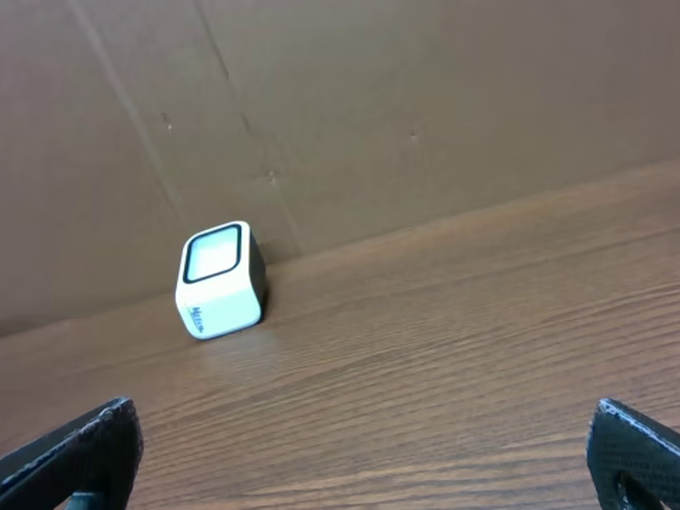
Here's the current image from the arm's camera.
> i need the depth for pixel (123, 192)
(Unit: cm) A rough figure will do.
Maybe 65 centimeters.
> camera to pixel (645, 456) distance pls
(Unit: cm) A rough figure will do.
About 7 centimeters from the camera.
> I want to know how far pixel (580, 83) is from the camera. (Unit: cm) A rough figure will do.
53 centimeters from the camera.
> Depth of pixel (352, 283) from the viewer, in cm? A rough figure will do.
The depth is 55 centimeters.
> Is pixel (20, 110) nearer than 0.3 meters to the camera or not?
Nope
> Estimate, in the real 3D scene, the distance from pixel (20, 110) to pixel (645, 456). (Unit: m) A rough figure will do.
The distance is about 0.74 meters.
